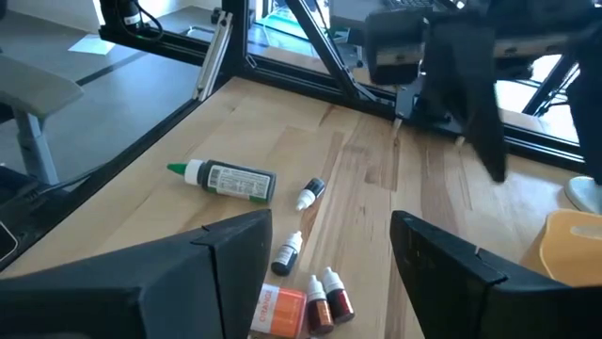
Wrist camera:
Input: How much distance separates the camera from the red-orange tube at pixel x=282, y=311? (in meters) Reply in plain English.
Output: From the viewpoint of this photo, the red-orange tube at pixel x=282, y=311 is 0.23 m away.
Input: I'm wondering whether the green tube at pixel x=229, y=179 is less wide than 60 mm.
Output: yes
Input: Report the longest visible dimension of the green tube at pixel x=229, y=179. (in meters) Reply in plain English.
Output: Measured along its longest side, the green tube at pixel x=229, y=179 is about 0.12 m.
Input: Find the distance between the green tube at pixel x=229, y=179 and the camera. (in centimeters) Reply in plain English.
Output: The green tube at pixel x=229, y=179 sits 32 cm from the camera.
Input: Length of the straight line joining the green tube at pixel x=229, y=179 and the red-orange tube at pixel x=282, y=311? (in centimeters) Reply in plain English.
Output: The segment joining the green tube at pixel x=229, y=179 and the red-orange tube at pixel x=282, y=311 has a length of 15 cm.
